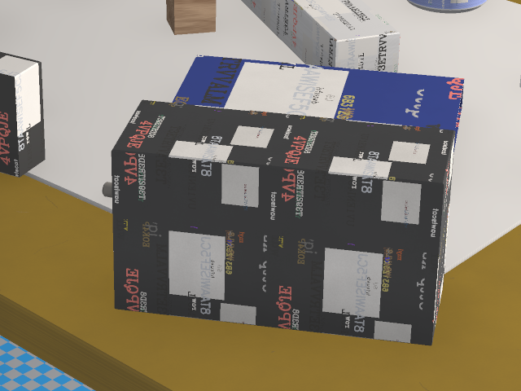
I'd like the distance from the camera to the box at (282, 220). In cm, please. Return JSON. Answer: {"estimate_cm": 89.5}
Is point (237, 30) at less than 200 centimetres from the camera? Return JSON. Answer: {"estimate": true}
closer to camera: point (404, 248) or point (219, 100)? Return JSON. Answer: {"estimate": "point (404, 248)"}
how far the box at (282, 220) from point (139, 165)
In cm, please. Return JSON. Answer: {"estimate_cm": 7.7}
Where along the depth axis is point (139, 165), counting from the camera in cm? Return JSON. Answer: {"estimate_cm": 89.5}
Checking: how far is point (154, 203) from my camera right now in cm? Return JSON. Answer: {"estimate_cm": 90.4}
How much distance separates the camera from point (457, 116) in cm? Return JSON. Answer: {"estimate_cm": 115.2}
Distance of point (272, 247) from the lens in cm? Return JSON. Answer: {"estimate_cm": 90.3}
